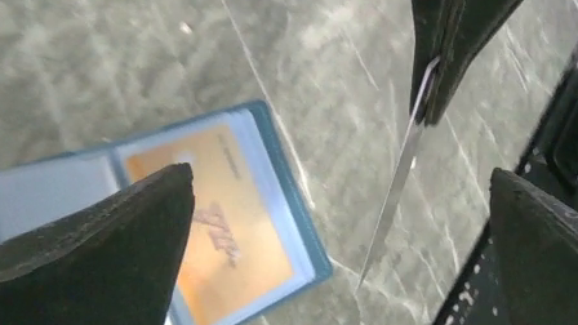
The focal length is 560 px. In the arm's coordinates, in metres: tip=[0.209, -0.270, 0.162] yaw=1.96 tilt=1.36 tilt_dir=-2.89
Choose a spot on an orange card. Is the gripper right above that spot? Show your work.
Orange card: at (236, 265)
Spot straight below the gripper: (175, 256)
Error right in the picture ≈ 0.026 m
Error up in the picture ≈ -0.002 m
Picture right, in the arm's axes = (cos(yaw), sin(yaw)) = (cos(1.96), sin(1.96)) = (-0.379, 0.925)
Picture up, in the arm's axes = (-sin(yaw), cos(yaw)) = (-0.925, -0.379)
Move = error right * picture right + error up * picture up = 0.026 * (-0.379, 0.925) + (-0.002) * (-0.925, -0.379) = (-0.008, 0.025) m
Goal = tip + move = (0.209, -0.270) + (-0.008, 0.025) = (0.201, -0.245) m
Distance to move = sqrt((-0.008)^2 + 0.025^2) = 0.026 m
Lined up (within 0.02 m)? 0.026 >= 0.02, so no
